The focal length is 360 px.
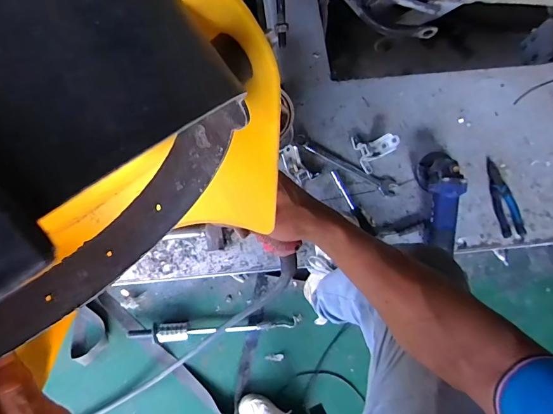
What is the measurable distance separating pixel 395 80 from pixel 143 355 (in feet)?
4.18

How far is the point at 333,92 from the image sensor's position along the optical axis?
1.01m

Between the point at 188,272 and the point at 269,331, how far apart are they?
61.2 centimetres

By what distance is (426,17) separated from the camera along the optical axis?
4.773ft

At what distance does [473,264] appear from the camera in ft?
4.82

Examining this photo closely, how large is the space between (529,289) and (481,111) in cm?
86.8

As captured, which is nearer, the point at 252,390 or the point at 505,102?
the point at 505,102

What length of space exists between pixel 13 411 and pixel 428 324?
1.181 feet

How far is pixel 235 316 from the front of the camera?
1.34 meters

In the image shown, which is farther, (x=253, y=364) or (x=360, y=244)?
(x=253, y=364)

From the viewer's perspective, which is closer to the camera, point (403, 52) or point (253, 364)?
point (253, 364)

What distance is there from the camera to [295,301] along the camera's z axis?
138.4cm

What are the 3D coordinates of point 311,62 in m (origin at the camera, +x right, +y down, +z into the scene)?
(0.097, -0.411, 1.031)

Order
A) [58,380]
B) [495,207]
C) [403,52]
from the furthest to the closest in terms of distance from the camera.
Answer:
1. [403,52]
2. [58,380]
3. [495,207]

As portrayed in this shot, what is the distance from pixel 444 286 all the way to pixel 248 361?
1091mm

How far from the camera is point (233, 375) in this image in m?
1.30

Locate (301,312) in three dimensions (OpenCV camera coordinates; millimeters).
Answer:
(92, 402, 1375)

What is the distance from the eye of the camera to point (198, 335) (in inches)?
50.87

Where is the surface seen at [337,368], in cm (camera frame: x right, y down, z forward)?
(21.8, 59.2, 133.6)

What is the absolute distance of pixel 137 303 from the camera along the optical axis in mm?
1318

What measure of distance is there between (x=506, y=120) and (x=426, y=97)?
0.728ft

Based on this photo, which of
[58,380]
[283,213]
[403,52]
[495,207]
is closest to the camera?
[283,213]

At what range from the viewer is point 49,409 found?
0.725 feet
